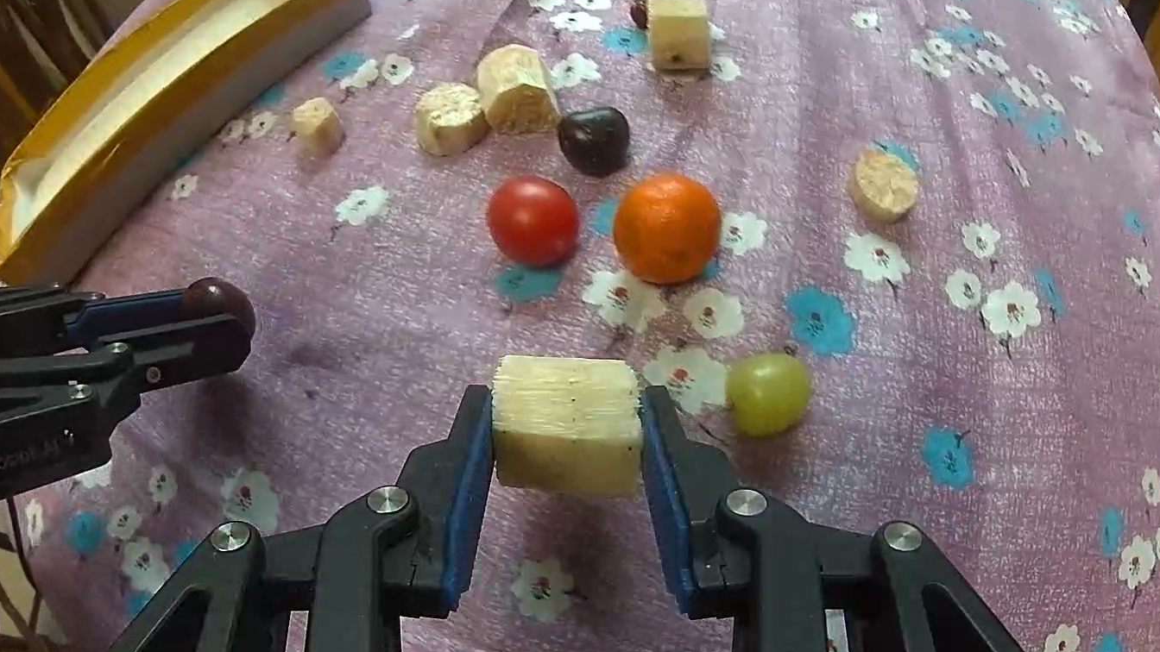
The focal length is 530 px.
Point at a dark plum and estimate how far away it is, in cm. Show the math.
Position in the image: (593, 140)
Endpoints: (560, 149), (630, 137)
Span in the image = sqrt((630 - 560)^2 + (149 - 137)^2) = 71 px
Physical span ≈ 2.7 cm
Distance from the camera = focal length * physical span / span in the image = 530 * 2.7 / 71 = 20.2 cm
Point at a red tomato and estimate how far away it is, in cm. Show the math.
Position in the image: (532, 220)
Endpoints: (486, 211), (579, 231)
Span in the image = sqrt((579 - 486)^2 + (231 - 211)^2) = 95 px
Physical span ≈ 3.2 cm
Distance from the camera = focal length * physical span / span in the image = 530 * 3.2 / 95 = 17.9 cm
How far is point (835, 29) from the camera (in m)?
0.25
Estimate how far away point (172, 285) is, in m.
0.20
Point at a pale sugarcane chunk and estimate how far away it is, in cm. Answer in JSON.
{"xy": [567, 423], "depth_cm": 11.3}
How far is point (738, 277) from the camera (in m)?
0.18
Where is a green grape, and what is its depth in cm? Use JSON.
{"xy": [768, 392], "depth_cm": 13.9}
